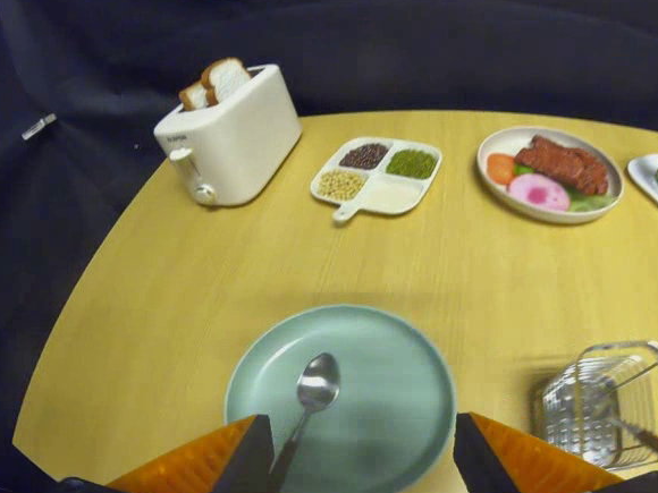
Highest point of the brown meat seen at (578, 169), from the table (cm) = 4.2
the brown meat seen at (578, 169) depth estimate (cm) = 39.2
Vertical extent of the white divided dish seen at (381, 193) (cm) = 1.6
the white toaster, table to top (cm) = 15.8
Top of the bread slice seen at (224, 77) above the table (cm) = 20.4
